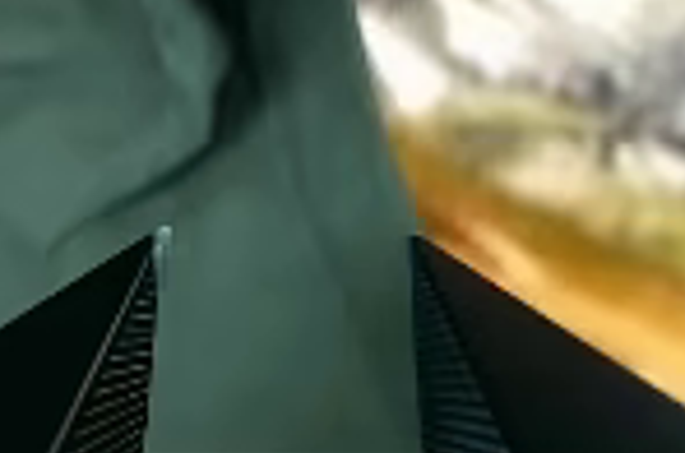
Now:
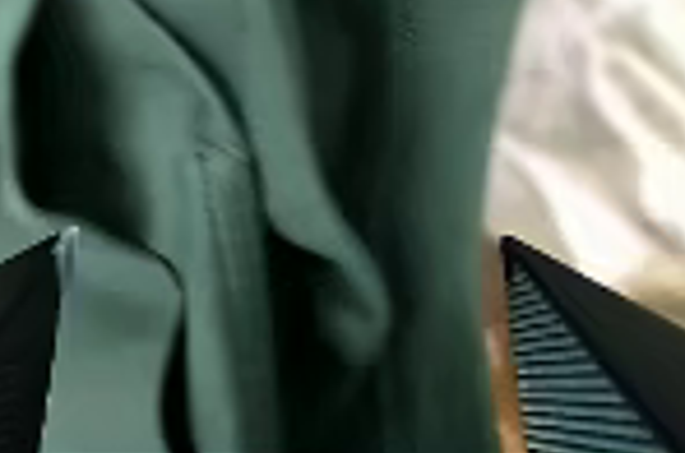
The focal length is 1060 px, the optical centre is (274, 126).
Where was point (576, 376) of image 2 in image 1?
on the gripper
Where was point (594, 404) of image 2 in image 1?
on the gripper
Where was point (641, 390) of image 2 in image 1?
on the gripper
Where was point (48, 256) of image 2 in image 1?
on the gripper
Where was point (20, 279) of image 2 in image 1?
on the gripper
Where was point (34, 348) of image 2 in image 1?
on the gripper
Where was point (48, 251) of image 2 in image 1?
on the gripper
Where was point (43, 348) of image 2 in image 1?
on the gripper
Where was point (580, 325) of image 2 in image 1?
on the gripper
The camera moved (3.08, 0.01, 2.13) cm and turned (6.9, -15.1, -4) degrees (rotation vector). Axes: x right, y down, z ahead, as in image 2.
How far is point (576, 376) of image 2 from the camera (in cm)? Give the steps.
Same point in image 1: it moves with the camera, so can't triangulate
Depth by eye ≈ 16.2 cm
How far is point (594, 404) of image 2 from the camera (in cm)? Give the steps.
Same point in image 1: it moves with the camera, so can't triangulate
Depth by eye ≈ 15.6 cm
